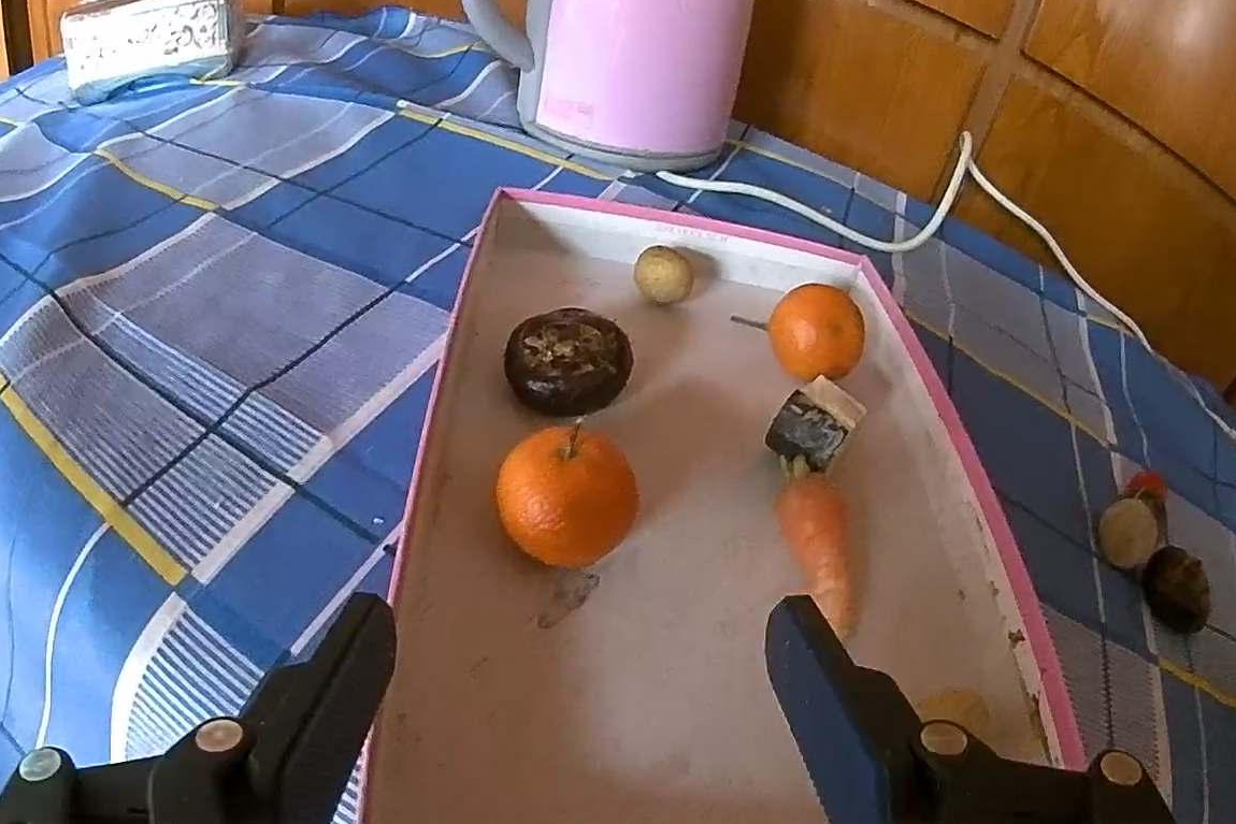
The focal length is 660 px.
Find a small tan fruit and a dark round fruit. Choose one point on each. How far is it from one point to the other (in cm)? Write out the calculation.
Small tan fruit: at (662, 271), depth: about 27.7 cm
Dark round fruit: at (569, 361), depth: about 22.0 cm
Difference in the image plane: about 6.0 cm
Depth difference = 27.7 - 22.0 = 5.7 cm
Total distance = sqrt(difference in the image plane^2 + depth difference^2) = sqrt(6.0^2 + 5.7^2) = 8.3 cm
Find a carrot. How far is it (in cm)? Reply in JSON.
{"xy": [820, 537], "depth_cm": 19.2}
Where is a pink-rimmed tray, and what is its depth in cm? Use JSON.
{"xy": [906, 502], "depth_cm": 22.8}
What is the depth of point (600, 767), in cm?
14.9
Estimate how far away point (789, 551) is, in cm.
20.5
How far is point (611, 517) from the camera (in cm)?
17.1
